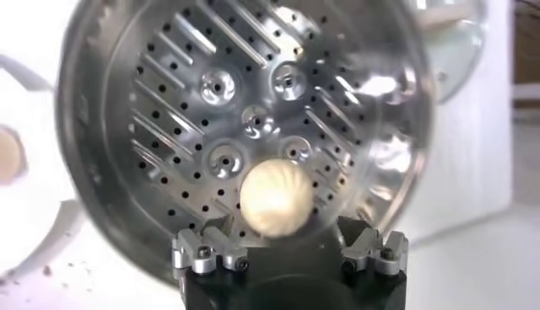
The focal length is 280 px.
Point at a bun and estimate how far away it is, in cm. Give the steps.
Position in the image: (272, 198)
Endpoints: (276, 158), (276, 237)
Size in the image = 237 - 158 = 79 px
Real size ≈ 7.9 cm
Distance from the camera = focal length × real size / size in the image = 280 × 7.9 / 79 = 28.0 cm
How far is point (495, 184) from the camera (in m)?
0.606
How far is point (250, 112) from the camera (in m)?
0.289
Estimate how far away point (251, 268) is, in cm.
14.7
